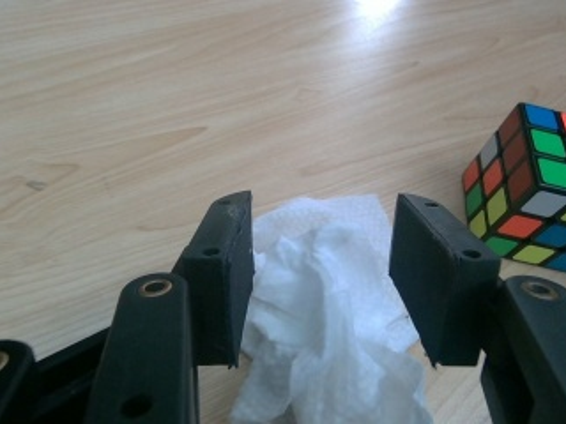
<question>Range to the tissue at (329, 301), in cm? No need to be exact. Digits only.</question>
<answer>16</answer>
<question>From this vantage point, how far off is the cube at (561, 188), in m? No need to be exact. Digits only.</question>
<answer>0.16</answer>
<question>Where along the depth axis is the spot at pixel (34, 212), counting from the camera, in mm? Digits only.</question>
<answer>183</answer>
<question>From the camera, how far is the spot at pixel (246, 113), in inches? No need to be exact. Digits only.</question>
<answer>9</answer>
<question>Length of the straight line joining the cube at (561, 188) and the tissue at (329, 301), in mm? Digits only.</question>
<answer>106</answer>
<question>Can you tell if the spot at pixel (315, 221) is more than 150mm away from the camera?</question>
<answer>yes</answer>
